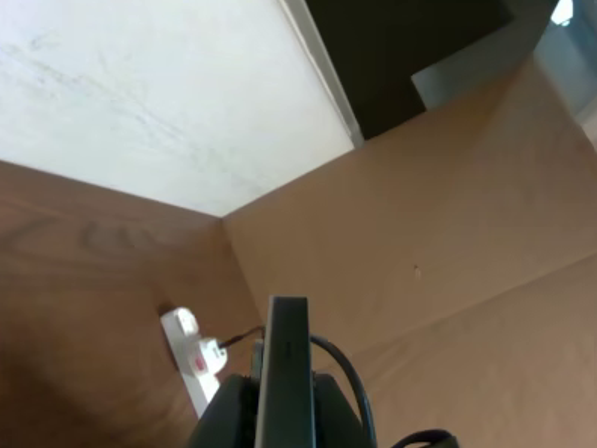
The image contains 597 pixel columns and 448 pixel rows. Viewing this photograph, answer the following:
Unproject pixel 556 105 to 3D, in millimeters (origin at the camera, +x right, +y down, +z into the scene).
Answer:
(508, -234, 980)

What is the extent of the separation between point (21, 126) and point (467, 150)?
0.824 meters

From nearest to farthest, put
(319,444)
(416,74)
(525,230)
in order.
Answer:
(319,444), (525,230), (416,74)

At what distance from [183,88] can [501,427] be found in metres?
0.851

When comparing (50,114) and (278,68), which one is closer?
(50,114)

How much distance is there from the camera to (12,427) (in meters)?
0.411

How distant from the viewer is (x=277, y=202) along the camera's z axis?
1.140 metres

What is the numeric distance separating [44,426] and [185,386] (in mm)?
270

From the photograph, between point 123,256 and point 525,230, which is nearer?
point 123,256

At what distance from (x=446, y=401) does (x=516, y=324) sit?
0.205 metres

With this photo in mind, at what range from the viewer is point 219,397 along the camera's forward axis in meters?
0.081

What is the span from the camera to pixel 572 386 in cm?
93.1

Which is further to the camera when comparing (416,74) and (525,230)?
(416,74)

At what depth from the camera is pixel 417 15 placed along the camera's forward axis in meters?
0.835

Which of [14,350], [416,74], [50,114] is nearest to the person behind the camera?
[14,350]

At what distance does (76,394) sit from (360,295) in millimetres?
670

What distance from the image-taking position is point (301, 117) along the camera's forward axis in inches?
31.86

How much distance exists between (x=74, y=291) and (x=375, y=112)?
2.395 ft

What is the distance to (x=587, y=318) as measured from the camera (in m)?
0.937

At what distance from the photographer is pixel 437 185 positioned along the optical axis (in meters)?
1.035

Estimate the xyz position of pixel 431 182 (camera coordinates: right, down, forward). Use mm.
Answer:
(277, -87, 1039)

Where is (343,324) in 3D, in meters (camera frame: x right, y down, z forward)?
(0.097, 0.217, 1.064)

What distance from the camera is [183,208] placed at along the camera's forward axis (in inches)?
39.29
